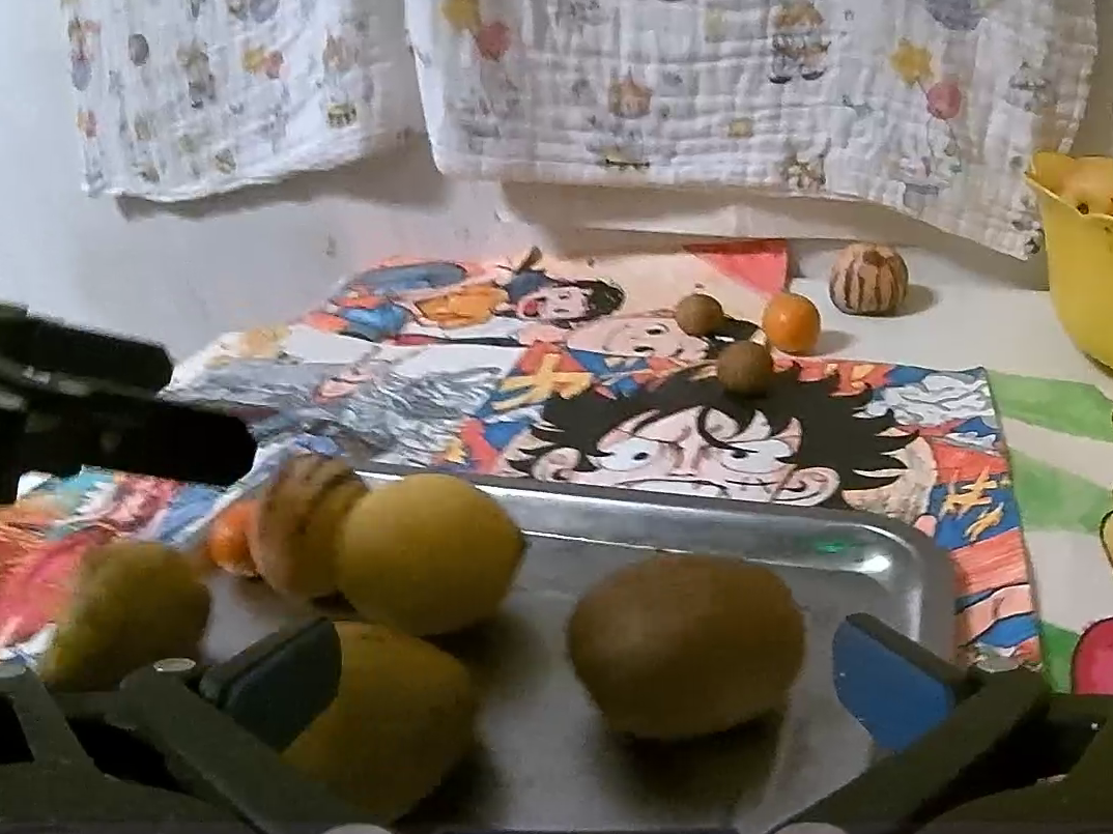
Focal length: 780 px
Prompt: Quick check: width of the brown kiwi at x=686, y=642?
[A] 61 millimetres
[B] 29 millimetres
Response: A

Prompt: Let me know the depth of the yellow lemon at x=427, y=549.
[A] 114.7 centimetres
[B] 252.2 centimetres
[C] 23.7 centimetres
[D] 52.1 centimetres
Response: C

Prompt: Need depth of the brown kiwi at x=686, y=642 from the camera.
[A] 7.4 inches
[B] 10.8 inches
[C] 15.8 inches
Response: A

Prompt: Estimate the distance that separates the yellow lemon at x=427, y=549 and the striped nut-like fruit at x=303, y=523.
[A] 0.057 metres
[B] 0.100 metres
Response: A

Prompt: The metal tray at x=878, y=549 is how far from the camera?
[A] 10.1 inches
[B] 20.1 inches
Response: A

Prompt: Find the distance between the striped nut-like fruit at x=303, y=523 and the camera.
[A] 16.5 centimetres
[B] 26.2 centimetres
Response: B

